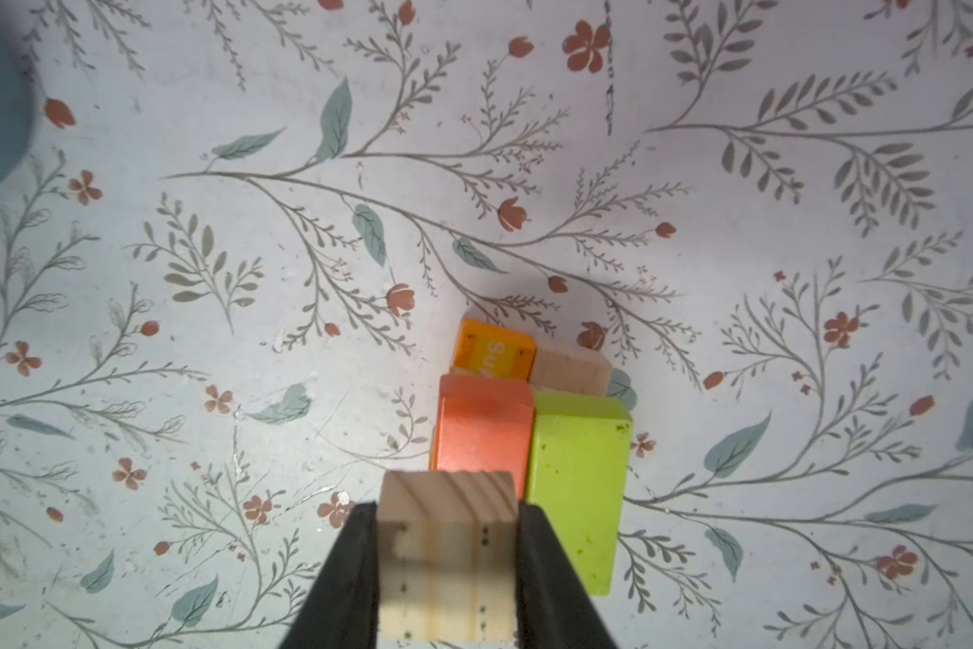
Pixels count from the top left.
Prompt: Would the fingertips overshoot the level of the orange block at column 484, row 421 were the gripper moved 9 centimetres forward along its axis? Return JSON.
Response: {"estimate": true}

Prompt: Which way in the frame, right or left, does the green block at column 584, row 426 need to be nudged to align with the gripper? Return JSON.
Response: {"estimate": "left"}

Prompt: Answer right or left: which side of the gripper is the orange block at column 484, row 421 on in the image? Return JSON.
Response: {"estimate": "right"}

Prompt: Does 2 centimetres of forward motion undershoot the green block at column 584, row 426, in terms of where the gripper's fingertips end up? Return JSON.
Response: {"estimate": true}

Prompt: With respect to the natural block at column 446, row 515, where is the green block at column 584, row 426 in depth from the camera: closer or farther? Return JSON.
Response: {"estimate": "farther"}

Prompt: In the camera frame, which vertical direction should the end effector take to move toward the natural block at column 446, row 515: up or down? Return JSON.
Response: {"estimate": "up"}

